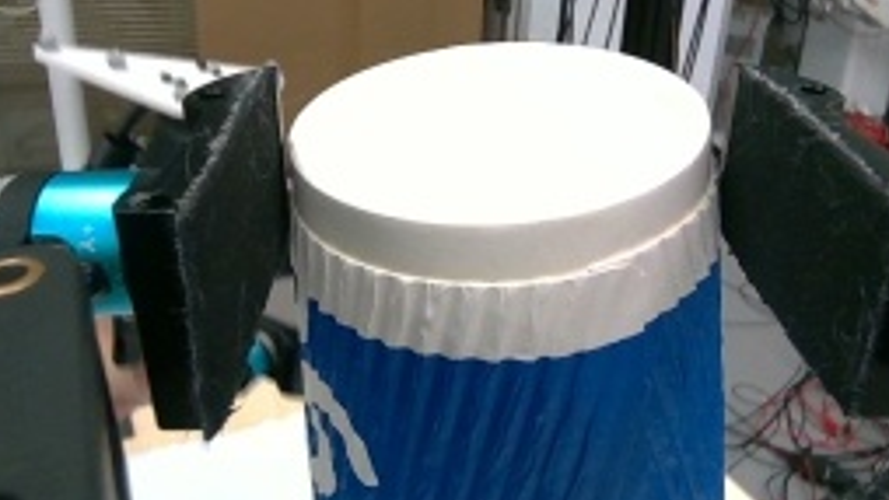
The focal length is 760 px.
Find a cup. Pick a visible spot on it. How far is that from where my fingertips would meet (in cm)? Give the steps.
Where the fingertips would meet: at (505, 207), depth ≈ 11.2 cm
Cup: at (509, 323), depth ≈ 8.0 cm
Ahead = object depth - fingertip depth = 8.0 - 11.2 = -3.2 cm
Right of the fingertips ≈ -0.2 cm
Down from the fingertips ≈ 1.0 cm
Distance = sqrt(ahead^2 + right^2 + down^2) = sqrt((-3.2)^2 + (-0.2)^2 + 1.0^2) = 3.4 cm
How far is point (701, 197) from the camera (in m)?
0.092
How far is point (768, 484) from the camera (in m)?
1.492
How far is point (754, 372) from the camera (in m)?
1.827
